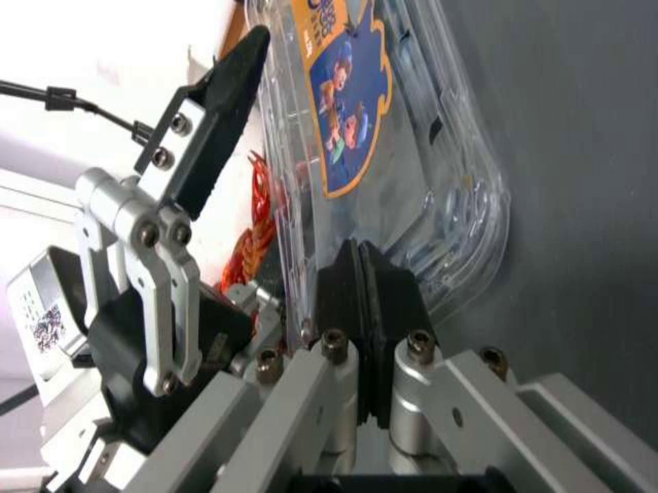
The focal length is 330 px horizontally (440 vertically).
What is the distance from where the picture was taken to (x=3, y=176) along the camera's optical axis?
739 mm

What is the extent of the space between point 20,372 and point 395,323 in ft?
3.847

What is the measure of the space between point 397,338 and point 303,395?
3.3 centimetres

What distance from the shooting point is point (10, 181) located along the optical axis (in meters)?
0.744

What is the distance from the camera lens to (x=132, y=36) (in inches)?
25.66

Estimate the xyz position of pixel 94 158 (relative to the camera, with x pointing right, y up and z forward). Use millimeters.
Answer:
(-589, 175, 819)

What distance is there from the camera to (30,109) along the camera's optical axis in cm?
71.3

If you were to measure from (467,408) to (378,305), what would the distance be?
38 millimetres

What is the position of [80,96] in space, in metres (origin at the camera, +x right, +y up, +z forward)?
(-0.553, 0.259, 0.725)

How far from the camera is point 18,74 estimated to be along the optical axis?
0.672 metres

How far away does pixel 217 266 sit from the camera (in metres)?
0.318

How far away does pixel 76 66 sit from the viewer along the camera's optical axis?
68.3 centimetres

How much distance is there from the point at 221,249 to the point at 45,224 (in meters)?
0.729

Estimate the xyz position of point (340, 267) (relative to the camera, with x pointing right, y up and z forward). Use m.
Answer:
(0.004, -0.005, 0.125)

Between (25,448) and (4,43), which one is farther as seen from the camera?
(25,448)

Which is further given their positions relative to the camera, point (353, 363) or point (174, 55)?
point (174, 55)

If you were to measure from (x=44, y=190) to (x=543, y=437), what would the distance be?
1.021 m

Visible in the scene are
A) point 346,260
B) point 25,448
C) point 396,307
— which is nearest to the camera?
point 396,307

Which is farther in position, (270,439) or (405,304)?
(405,304)

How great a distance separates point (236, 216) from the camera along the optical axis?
32.1 centimetres

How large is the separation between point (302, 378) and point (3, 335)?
1124 mm

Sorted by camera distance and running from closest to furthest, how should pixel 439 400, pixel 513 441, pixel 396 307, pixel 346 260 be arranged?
pixel 513 441 < pixel 439 400 < pixel 396 307 < pixel 346 260

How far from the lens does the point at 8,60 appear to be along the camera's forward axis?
0.654 m
